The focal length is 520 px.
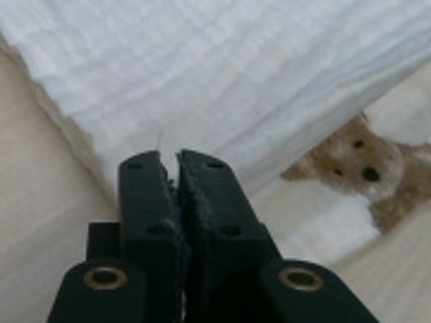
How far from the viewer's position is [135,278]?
0.071 meters

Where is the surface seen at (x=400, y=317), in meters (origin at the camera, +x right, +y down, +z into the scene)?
(0.047, 0.040, 0.144)

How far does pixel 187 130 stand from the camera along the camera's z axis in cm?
15.5

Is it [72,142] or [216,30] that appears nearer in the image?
[72,142]

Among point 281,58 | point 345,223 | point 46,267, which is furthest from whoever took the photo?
point 281,58

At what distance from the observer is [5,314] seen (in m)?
0.126

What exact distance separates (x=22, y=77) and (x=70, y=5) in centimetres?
3.0

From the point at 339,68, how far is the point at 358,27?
2.0cm

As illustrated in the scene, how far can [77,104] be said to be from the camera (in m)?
0.150

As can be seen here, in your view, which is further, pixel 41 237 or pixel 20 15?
pixel 20 15

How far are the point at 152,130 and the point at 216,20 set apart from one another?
0.170 ft

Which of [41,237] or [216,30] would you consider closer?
[41,237]

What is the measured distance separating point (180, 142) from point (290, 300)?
0.086m

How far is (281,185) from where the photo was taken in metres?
0.157

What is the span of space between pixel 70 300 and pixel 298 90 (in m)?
0.121

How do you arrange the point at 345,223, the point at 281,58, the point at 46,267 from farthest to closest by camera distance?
the point at 281,58, the point at 345,223, the point at 46,267

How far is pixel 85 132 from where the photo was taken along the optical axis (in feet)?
0.463

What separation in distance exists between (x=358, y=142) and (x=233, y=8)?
61 millimetres

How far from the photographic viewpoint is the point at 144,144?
0.477 ft

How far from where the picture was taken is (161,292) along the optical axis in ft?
0.259

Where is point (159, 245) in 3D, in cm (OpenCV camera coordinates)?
(-0.9, 1.2, 7.7)

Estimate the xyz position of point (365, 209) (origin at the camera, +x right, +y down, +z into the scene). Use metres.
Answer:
(0.042, 0.014, 0.159)

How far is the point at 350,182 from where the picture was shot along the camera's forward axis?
161 millimetres
